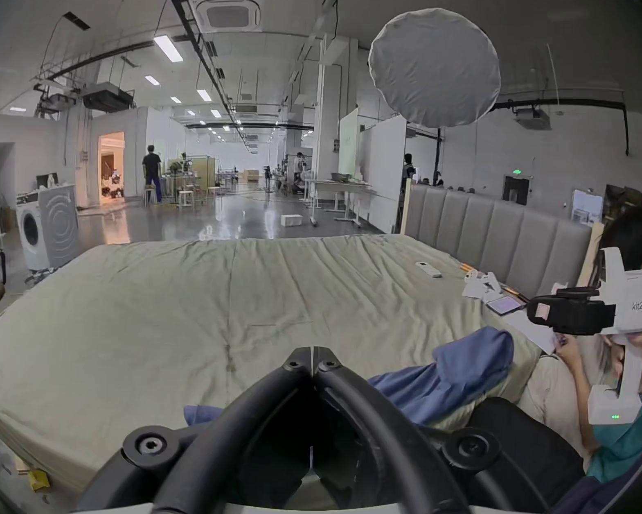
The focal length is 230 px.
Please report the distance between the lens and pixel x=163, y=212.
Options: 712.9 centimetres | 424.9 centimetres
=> 424.9 centimetres
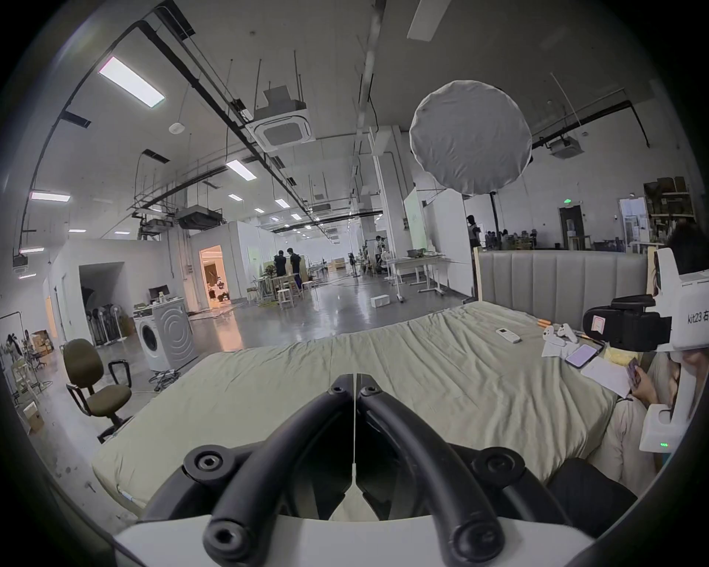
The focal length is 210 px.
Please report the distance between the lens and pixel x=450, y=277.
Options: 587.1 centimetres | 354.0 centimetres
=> 354.0 centimetres
